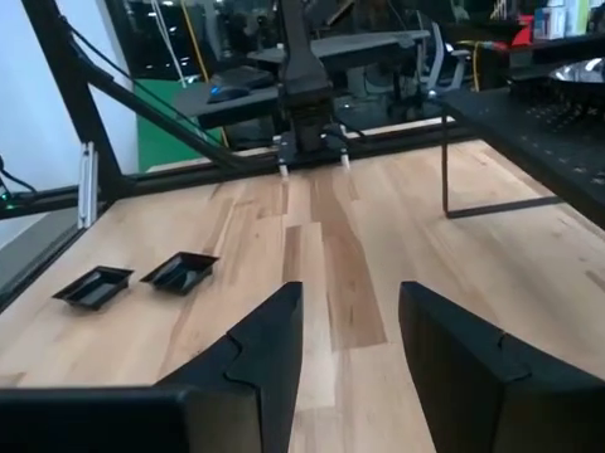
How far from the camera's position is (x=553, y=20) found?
200.7 centimetres

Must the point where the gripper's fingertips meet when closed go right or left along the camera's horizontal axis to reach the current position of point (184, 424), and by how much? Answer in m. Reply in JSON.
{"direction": "left", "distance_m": 0.026}

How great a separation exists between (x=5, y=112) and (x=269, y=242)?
2424 mm

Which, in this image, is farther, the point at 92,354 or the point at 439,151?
the point at 439,151

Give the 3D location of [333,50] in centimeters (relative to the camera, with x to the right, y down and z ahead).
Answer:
(9.7, -54.1, 125.6)

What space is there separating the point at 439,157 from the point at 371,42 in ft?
2.545

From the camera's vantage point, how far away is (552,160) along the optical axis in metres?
0.224

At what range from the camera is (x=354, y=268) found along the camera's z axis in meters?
0.409

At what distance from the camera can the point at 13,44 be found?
227.2 centimetres

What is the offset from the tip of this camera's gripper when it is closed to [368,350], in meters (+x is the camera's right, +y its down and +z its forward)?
(0.035, 0.074, 0.198)

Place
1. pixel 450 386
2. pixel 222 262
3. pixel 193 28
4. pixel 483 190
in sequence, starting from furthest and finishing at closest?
pixel 193 28, pixel 483 190, pixel 222 262, pixel 450 386

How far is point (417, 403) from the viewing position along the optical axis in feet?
0.843

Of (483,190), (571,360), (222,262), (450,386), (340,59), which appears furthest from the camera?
(340,59)

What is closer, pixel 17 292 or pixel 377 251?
pixel 377 251

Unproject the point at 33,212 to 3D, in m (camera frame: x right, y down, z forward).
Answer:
(-0.501, -0.027, 0.782)

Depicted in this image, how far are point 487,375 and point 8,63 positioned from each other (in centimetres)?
286.3

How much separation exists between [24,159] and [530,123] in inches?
105.71

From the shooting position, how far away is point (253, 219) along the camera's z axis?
56.2 centimetres

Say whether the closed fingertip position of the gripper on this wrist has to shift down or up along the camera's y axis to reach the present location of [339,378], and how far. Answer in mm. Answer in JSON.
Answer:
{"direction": "down", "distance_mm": 88}

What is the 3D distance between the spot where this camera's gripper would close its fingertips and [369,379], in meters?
0.197

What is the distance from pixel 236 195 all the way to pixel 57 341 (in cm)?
33.8

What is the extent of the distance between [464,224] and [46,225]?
64.6cm

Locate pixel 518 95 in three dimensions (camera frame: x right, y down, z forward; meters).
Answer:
(0.200, -0.122, 0.367)

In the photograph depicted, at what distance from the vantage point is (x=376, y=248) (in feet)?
1.432

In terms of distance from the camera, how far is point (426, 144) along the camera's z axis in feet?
2.327

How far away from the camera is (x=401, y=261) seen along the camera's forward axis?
40.8 cm

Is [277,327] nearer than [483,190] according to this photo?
Yes
